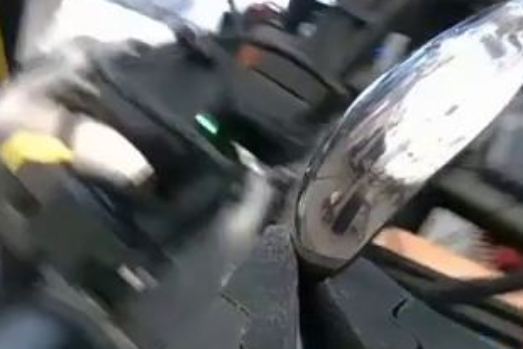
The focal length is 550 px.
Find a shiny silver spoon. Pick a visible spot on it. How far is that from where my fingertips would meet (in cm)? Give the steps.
Where the fingertips would meet: pixel (290, 258), depth: about 11.0 cm
Shiny silver spoon: pixel (413, 131), depth: about 8.8 cm
Ahead = object depth - fingertip depth = 8.8 - 11.0 = -2.2 cm
Right of the fingertips: about 1.8 cm
Down from the fingertips: about -2.4 cm
Distance = sqrt(ahead^2 + right^2 + down^2) = sqrt((-2.2)^2 + 1.8^2 + (-2.4)^2) = 3.7 cm
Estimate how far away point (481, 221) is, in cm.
93.8
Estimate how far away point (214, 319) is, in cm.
6.9
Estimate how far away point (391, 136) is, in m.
0.09
